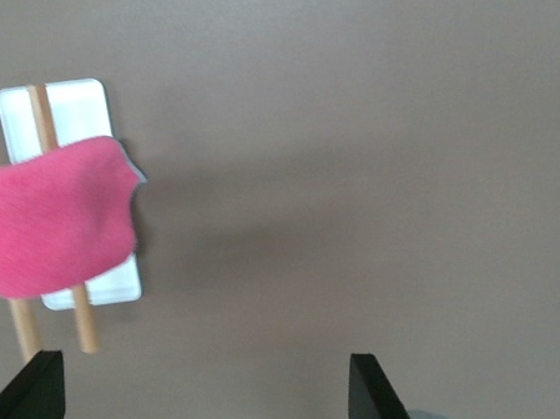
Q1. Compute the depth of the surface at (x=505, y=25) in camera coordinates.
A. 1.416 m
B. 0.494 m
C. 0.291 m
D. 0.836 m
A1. B

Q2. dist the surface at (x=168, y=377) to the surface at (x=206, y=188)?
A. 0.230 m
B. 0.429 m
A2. A

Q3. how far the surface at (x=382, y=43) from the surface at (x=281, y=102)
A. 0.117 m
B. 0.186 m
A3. A

